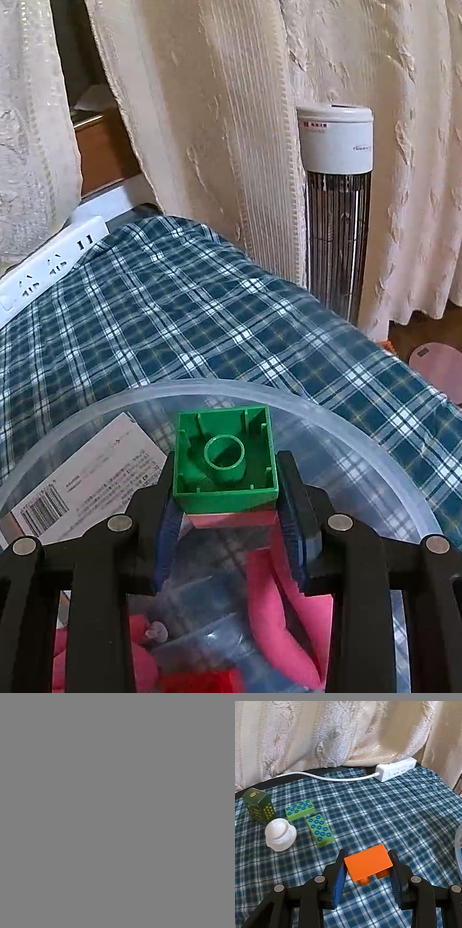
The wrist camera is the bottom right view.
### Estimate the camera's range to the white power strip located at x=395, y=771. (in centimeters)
Roughly 39.2 cm.

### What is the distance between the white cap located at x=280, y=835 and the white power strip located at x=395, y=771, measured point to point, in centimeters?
Looks like 34.5 cm.

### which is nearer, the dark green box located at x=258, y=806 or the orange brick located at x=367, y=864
The orange brick is nearer.

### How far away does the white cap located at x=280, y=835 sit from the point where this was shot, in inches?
That's 7.8 in.

